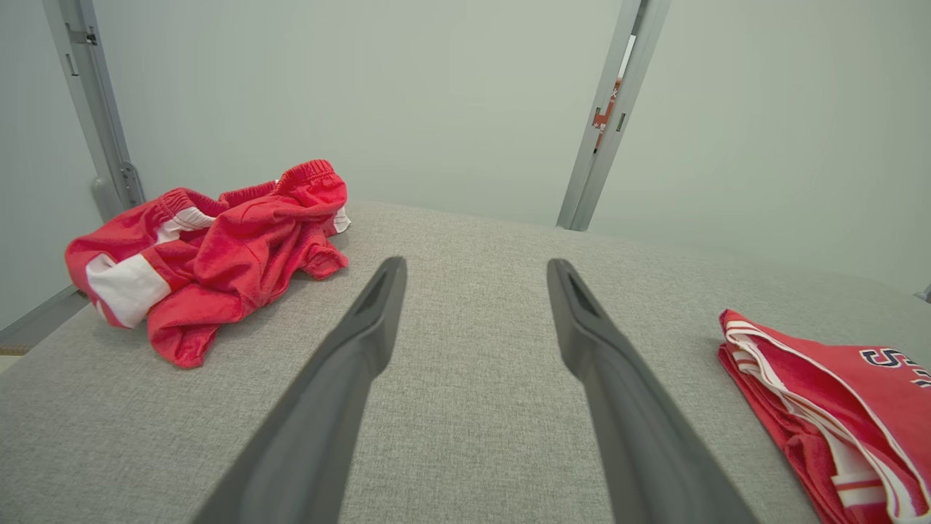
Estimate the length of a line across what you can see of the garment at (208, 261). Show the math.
True size ~ 20.6 cm
Edge pixels: (107, 319), (344, 185)
Size in pixels = sqrt((344 - 107)**2 + (319 - 185)**2) = 272 px
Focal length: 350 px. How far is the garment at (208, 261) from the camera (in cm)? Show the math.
Depth = focal length * true size / size in pixels = 350 * 20.6 / 272 = 26.5 cm
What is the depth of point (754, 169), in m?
0.726
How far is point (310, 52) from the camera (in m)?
0.654
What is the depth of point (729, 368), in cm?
27.9
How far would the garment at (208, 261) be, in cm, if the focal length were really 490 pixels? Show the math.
Depth = focal length * true size / size in pixels = 490 * 20.6 / 272 = 37.1 cm
